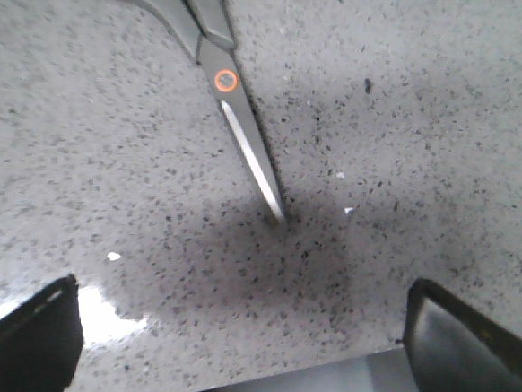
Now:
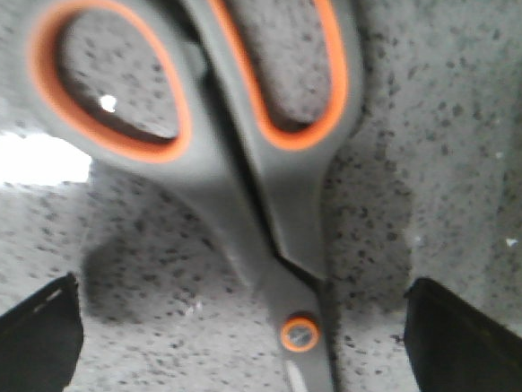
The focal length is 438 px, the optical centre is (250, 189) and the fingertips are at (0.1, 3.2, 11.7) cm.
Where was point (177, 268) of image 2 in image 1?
[148, 61]
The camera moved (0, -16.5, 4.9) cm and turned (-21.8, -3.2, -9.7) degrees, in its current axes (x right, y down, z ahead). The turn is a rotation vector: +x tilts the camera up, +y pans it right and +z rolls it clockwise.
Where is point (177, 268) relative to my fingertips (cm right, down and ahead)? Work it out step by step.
Match in image 1: (148, 61)
Lens distortion: small
With the camera's turn undone = (148, 61) rotated by (21.8, 3.2, 9.7) degrees = (198, -169)
Disparity in y = -169 - 268 = -437 px
Pixels from centre = -169 - 189 = -358 px
Depth = (focal length × move down - pixels from centre × move ahead) / disparity = (438 × (-16.5) - (-358) × 4.9) / (-437) = (-7227 - (-1754.2)) / (-437) = -5472.8 / (-437) = 12.5 cm
Right of the camera = (x - centre x) × depth / focal length = (177 - 250) × 12.5 / 438 = -2.1 cm
Down from the camera = (y - centre y) × depth / focal length = (268 - 189) × 12.5 / 438 = 2.3 cm
Offset = (right, down, depth) - fingertips = (-2.1, 2.3, 12.5) - (0.1, 3.2, 11.7) = (-2.2, -0.9, 0.8) cm
Would closing now pinch that exact spot? maybe
